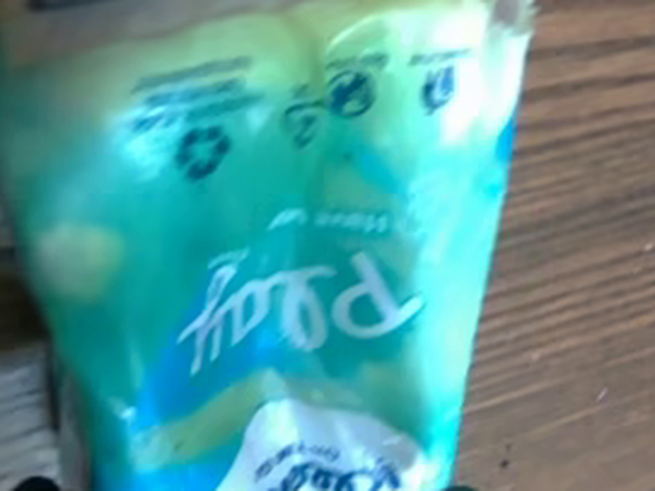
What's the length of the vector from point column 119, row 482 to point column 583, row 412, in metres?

0.117 metres

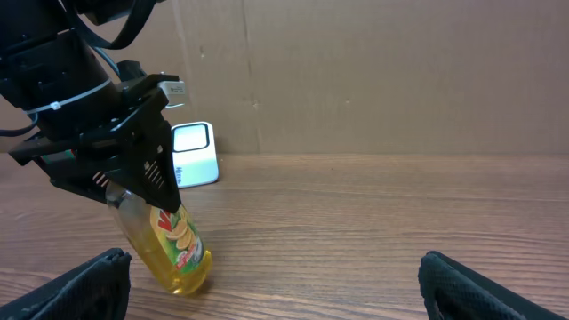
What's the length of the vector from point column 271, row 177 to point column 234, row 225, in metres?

0.152 metres

